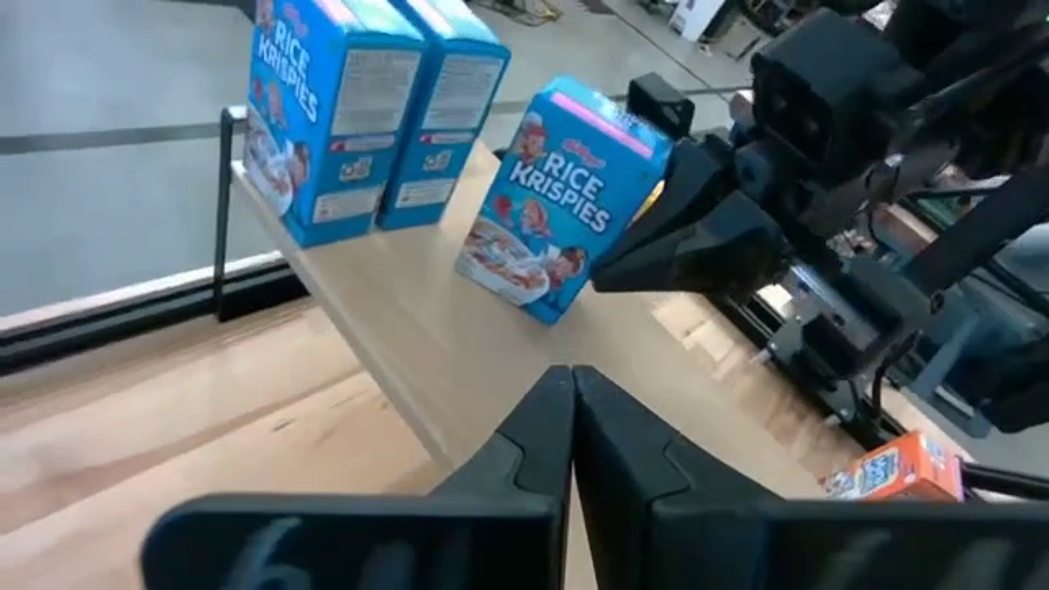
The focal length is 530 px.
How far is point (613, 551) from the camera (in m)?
0.074
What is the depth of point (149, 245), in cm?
139.8
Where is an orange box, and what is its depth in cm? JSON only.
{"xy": [912, 469], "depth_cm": 44.8}
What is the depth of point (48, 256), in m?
1.268
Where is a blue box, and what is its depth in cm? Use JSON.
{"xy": [584, 163], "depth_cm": 26.4}
